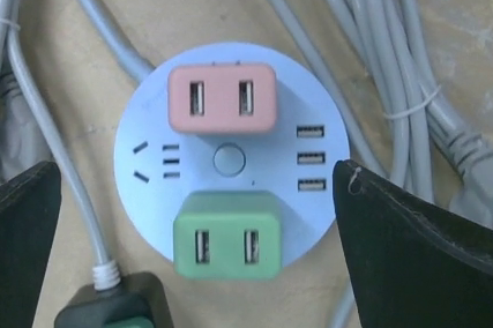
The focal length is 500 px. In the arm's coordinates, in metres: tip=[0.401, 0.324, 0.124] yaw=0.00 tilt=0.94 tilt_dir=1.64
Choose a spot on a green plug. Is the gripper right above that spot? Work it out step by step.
Green plug: pixel (226, 222)
Going straight down, the gripper lands at: (214, 158)
Error right in the picture ≈ 0.008 m
Error up in the picture ≈ -0.022 m
Picture right, in the arm's axes = (cos(yaw), sin(yaw)) = (cos(0.00), sin(0.00)) = (1.000, 0.000)
Picture up, in the arm's axes = (-sin(yaw), cos(yaw)) = (0.000, 1.000)
Move = error right × picture right + error up × picture up = 0.008 × (1.000, 0.000) + (-0.022) × (0.000, 1.000) = (0.008, -0.022) m
Target = tip + move = (0.401, 0.324) + (0.008, -0.022) = (0.409, 0.302) m
Distance to move = √(0.008² + (-0.022)²) = 0.023 m
Lined up (within 0.02 m)? 0.023 ≥ 0.02, so no
